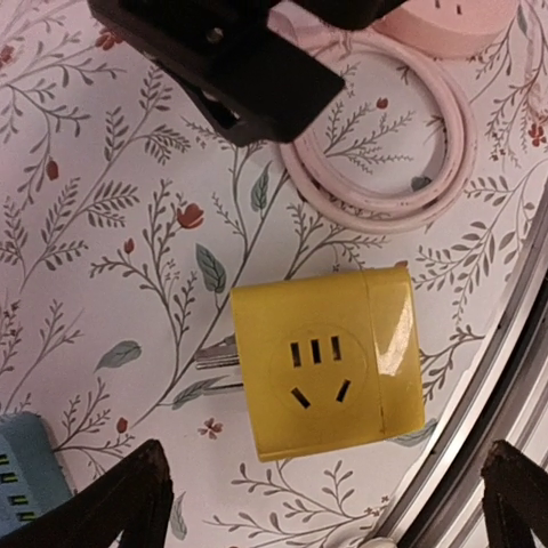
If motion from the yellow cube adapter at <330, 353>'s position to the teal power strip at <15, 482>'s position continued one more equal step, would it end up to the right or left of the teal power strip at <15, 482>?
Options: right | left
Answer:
left
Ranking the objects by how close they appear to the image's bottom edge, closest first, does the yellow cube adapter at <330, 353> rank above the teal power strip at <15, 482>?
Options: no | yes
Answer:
no
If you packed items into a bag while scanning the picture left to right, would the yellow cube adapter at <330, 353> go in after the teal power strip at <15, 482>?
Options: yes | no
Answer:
yes
